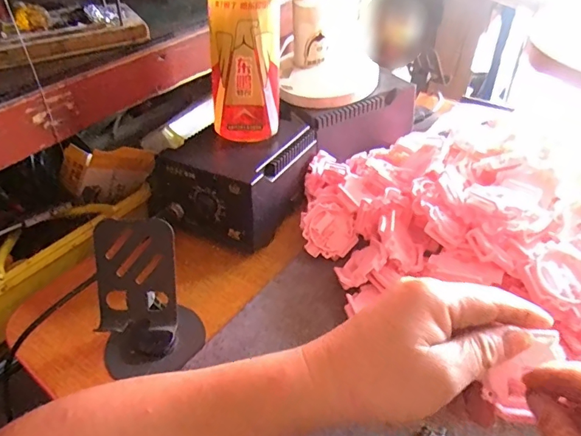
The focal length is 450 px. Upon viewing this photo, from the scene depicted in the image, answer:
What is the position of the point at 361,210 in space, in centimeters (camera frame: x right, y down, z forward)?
(6.5, -0.7, 43.0)

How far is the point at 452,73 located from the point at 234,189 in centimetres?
87.1

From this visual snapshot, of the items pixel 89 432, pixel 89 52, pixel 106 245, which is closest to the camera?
pixel 89 432

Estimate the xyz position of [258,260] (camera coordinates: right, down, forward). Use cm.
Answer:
(-3.2, 4.2, 45.4)

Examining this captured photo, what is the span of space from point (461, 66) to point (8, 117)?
3.329 feet

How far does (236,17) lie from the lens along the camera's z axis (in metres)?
0.40

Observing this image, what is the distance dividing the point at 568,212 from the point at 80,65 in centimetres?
42.7

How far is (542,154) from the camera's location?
438 millimetres

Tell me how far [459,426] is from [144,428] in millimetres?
210

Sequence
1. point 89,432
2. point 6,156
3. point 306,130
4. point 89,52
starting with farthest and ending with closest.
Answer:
point 306,130 → point 89,52 → point 6,156 → point 89,432

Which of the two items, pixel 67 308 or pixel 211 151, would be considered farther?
pixel 211 151

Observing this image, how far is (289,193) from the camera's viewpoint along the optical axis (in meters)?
0.48

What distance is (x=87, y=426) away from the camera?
24.7cm

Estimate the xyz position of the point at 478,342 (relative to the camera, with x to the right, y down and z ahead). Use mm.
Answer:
(101, 68, 255)

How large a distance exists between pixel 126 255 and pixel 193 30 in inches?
10.92

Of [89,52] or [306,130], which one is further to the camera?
[306,130]

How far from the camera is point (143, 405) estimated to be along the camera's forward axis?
0.832ft

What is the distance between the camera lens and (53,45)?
387mm

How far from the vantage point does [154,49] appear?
43.7 centimetres

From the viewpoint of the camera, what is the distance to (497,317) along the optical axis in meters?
0.26

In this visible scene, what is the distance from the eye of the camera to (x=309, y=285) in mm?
421

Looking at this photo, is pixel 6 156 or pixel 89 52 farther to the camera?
pixel 89 52

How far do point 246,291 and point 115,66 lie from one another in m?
0.24
